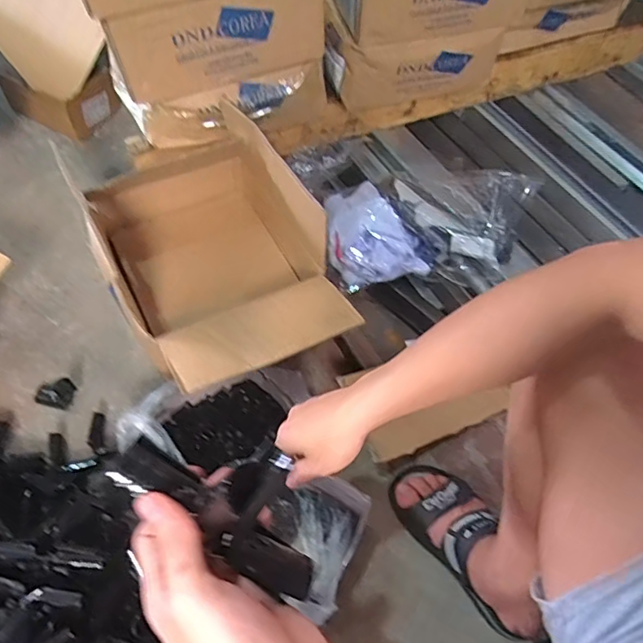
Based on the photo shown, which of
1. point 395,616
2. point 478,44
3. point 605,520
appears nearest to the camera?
point 605,520

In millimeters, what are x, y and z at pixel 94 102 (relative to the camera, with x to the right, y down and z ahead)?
(-464, -446, 1064)

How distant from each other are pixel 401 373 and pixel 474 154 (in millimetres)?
795

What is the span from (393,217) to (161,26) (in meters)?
0.430

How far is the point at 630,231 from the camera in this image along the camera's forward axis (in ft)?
3.360

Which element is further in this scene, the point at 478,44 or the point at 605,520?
the point at 478,44

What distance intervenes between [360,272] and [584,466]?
497 millimetres

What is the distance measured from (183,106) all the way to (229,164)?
0.568 ft

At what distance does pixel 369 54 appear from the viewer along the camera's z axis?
2.831 feet

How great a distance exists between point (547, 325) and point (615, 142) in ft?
3.042

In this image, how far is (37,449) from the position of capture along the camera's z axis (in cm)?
75.0

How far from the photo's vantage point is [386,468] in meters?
0.789

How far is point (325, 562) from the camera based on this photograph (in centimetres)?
69.0

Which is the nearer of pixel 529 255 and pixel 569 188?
pixel 529 255

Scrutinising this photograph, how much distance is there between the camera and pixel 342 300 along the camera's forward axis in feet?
2.459

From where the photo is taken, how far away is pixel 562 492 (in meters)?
0.499

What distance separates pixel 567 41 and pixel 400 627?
3.787 feet

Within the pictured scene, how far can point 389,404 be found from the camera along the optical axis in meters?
0.459

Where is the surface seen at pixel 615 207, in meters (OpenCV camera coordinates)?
(0.585, -0.226, 1.038)

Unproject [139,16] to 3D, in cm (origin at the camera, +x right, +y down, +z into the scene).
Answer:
(-23.4, -39.2, 67.1)

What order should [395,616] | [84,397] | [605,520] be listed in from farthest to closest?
[84,397], [395,616], [605,520]

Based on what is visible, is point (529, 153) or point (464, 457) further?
point (529, 153)

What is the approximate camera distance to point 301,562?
0.314 m
